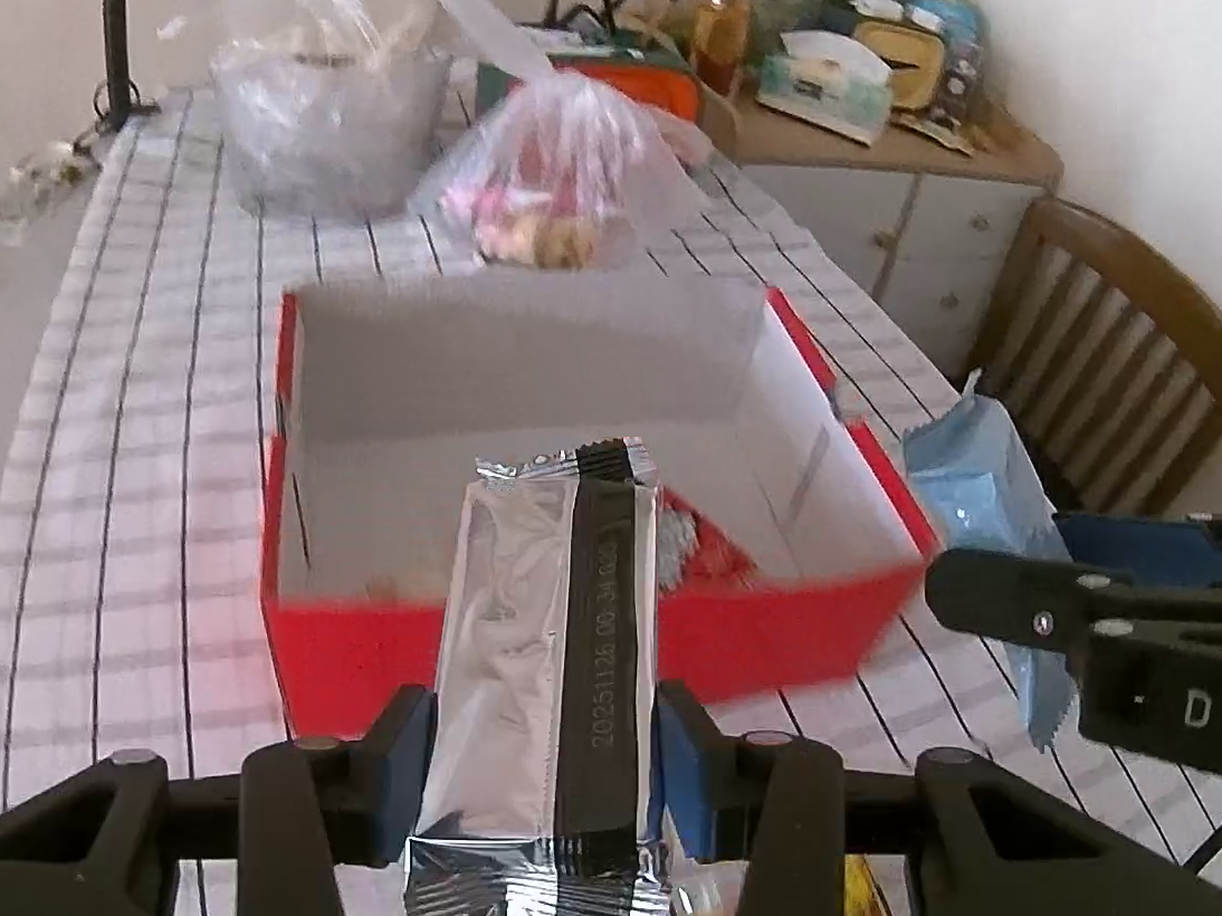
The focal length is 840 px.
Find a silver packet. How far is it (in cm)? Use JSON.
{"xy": [535, 833], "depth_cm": 11.8}
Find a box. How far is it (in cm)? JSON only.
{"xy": [404, 384], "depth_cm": 45.8}
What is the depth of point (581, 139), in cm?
57.5
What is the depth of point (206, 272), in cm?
59.6
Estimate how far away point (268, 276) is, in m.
0.597
